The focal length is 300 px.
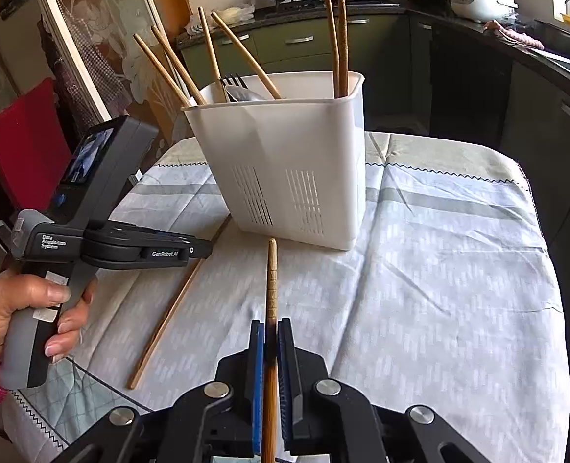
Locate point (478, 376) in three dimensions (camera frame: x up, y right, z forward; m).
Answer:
(-0.108, 0.155, 0.180)

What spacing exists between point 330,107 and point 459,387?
0.724 feet

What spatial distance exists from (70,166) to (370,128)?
1805mm

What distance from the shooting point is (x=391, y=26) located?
129.2 centimetres

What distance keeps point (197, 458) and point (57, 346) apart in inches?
7.41

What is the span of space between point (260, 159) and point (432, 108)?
4.981 ft

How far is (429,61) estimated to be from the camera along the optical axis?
1.213 meters

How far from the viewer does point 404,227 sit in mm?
295

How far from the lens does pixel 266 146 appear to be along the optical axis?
225mm

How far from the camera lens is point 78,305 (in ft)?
0.603

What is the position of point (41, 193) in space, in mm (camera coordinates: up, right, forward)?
(158, -851, 804)

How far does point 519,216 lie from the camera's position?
274 mm

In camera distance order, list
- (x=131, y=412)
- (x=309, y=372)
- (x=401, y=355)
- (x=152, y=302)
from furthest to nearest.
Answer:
(x=152, y=302) → (x=401, y=355) → (x=309, y=372) → (x=131, y=412)

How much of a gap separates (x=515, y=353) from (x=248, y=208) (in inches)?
11.21

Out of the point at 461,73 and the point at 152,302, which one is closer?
the point at 152,302

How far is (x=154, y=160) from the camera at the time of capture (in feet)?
3.581

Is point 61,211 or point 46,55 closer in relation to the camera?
point 61,211

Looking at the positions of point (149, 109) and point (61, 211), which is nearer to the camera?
point (61, 211)

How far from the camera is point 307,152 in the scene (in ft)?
0.705

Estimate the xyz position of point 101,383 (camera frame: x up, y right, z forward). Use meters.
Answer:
(-0.148, -0.181, 0.229)

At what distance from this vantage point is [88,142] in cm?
19.3

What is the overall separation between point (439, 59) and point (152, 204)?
1.370 m

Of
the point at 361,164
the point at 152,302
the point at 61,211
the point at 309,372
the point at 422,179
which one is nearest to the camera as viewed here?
the point at 309,372
